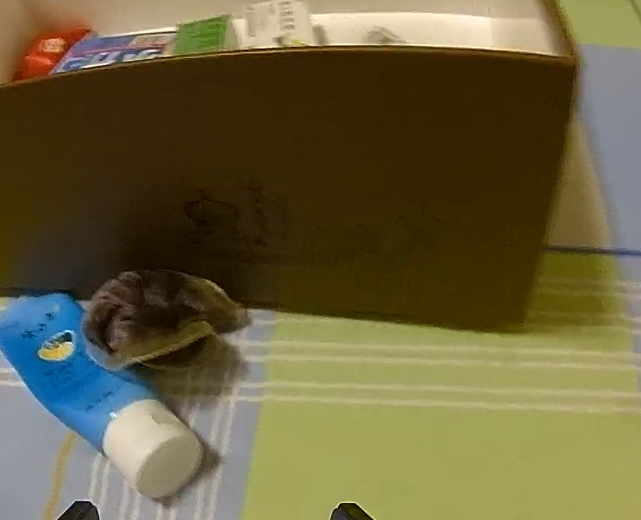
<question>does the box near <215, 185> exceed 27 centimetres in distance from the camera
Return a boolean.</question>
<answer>False</answer>
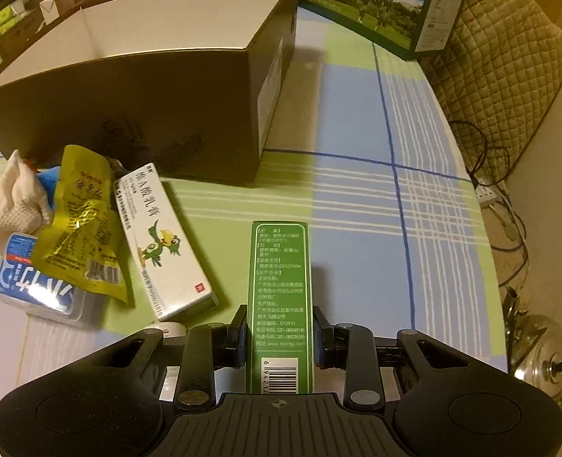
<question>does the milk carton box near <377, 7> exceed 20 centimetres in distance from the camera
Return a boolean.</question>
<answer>True</answer>
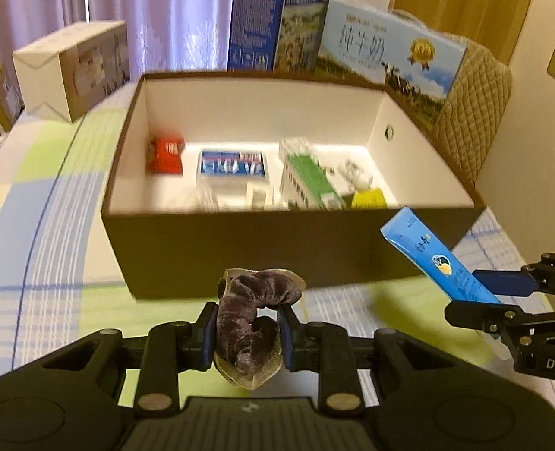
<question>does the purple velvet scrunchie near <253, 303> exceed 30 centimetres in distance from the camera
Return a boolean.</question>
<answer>False</answer>
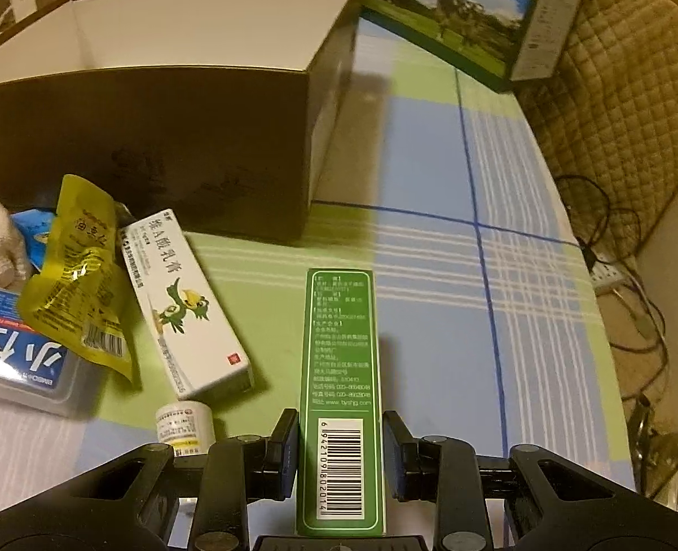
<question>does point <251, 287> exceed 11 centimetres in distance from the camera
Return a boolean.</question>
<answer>True</answer>
